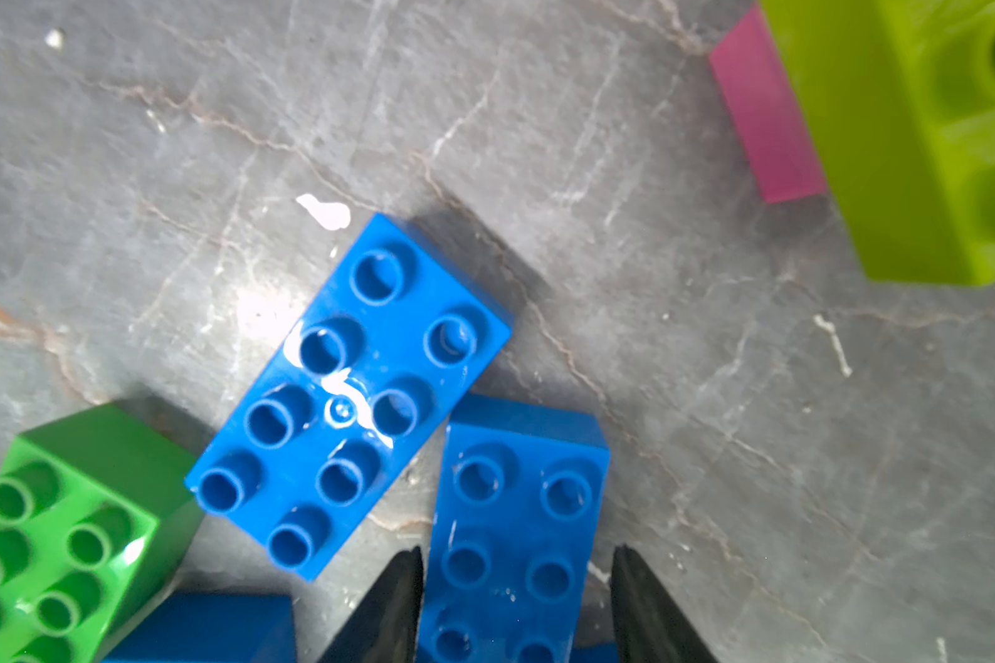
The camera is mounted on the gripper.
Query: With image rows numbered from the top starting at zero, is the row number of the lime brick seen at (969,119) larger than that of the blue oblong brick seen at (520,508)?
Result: No
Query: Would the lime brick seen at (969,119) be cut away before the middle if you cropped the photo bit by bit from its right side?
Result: Yes
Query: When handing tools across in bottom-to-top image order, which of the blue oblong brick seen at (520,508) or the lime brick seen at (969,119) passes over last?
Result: The lime brick
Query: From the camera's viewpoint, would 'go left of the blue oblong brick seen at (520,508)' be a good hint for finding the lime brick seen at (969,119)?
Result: No
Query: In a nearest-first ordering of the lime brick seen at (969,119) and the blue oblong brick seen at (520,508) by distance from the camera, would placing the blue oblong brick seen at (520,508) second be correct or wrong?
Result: Correct
